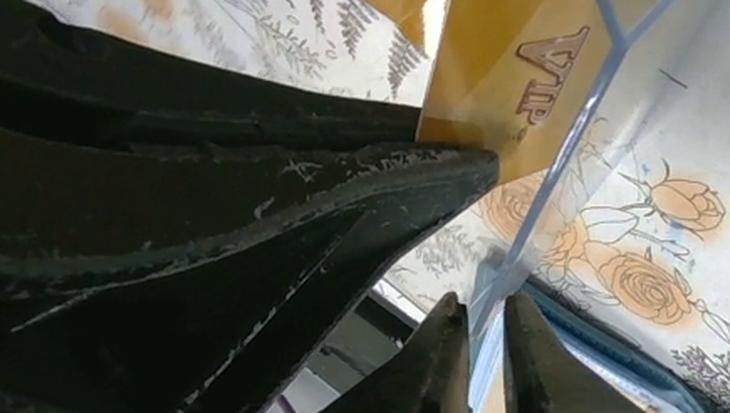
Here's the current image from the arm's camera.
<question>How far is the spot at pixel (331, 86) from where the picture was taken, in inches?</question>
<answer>about 9.8 inches</answer>
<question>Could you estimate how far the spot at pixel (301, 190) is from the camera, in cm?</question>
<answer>about 10.9 centimetres</answer>
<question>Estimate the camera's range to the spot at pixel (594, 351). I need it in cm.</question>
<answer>about 22.5 centimetres</answer>
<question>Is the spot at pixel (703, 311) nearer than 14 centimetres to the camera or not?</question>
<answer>no</answer>
